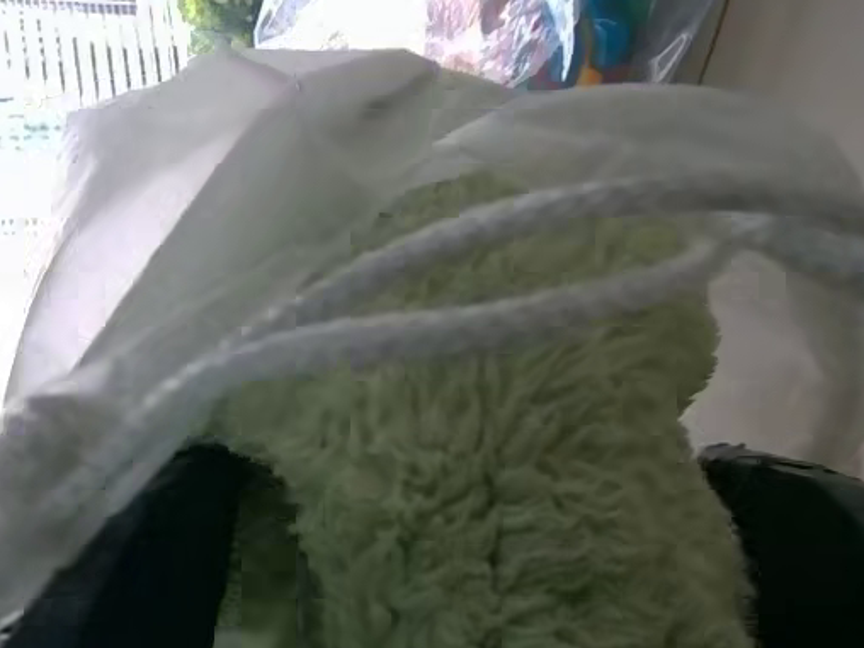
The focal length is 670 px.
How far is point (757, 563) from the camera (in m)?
0.078
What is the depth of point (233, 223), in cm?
9.7
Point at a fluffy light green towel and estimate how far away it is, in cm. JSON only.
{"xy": [482, 619], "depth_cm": 6.0}
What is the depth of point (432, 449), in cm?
6.4
